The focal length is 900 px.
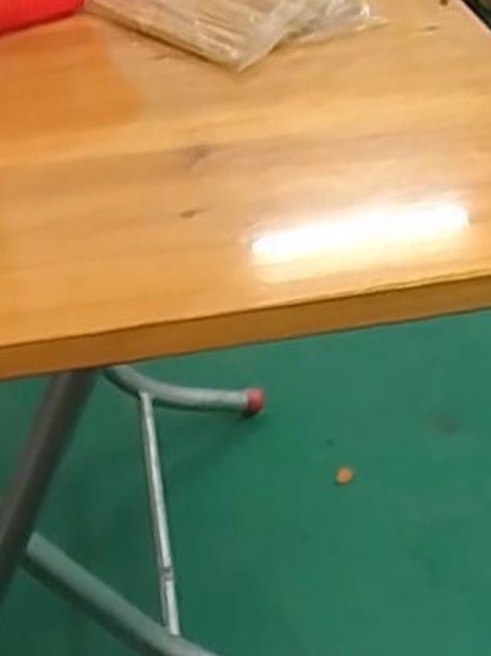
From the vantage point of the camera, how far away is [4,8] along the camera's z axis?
22.67 inches

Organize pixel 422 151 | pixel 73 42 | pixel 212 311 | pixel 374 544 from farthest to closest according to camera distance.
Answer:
pixel 374 544, pixel 73 42, pixel 422 151, pixel 212 311

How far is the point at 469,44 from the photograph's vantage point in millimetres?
537

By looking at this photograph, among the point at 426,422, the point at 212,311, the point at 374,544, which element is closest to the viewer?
the point at 212,311

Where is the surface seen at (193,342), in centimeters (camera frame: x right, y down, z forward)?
(-2.2, 0.6, 37.3)

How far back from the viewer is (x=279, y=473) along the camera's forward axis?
1221mm

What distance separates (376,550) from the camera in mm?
1126

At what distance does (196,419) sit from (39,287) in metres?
0.901

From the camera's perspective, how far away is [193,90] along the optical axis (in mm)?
521

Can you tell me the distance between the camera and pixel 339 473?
3.959ft

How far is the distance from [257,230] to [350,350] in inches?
36.37

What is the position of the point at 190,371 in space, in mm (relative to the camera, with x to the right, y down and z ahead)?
(-79, 61, 1287)

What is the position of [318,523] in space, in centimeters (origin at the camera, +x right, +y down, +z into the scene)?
(9.2, 24.8, 116.1)

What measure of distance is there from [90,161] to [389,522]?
80.8cm

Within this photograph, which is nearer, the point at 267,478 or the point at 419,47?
the point at 419,47

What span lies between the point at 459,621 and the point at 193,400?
0.426 metres

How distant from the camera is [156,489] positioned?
41.57 inches

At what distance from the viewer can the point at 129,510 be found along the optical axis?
117.8cm

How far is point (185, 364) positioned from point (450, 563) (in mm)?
439

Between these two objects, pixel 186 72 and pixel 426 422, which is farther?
pixel 426 422

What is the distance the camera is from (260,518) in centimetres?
116.7

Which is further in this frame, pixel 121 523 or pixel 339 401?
pixel 339 401

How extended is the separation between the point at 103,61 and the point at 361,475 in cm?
77.9
